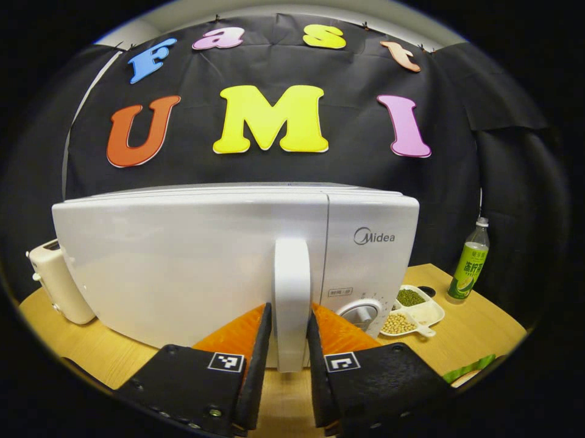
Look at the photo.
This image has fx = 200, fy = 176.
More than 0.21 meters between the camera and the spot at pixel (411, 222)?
Nope
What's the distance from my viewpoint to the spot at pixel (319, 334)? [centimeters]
The range from the camera to the spot at pixel (319, 334) is 9.4 centimeters.
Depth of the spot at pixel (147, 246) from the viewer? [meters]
From the lens, the spot at pixel (147, 246) is about 0.118 meters away.
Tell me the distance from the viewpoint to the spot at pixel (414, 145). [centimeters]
From where the picture was taken, the spot at pixel (414, 145) is about 50.4 centimeters away.
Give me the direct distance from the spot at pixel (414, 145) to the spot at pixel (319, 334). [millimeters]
The segment joining the spot at pixel (414, 145) and the spot at pixel (319, 334) has a length of 662 millimeters.
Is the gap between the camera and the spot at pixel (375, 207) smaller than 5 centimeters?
Nope
